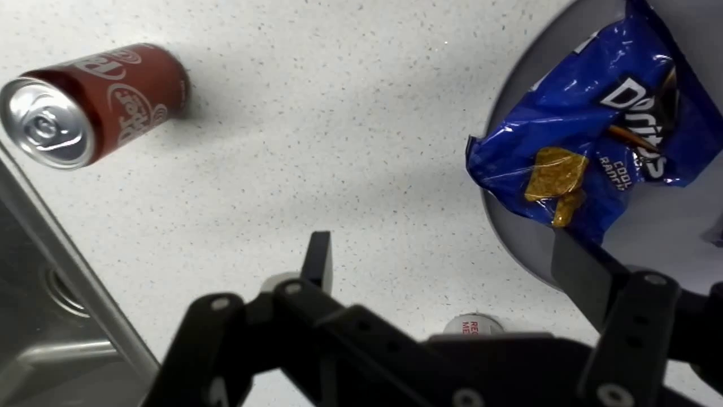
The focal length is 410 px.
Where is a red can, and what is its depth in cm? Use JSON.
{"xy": [81, 105], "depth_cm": 22.2}
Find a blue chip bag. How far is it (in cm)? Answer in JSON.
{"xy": [613, 125], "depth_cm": 24.0}
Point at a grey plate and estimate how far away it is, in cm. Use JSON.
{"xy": [658, 235], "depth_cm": 31.6}
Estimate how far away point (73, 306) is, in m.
0.677
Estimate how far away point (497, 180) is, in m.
0.269
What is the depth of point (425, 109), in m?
0.299
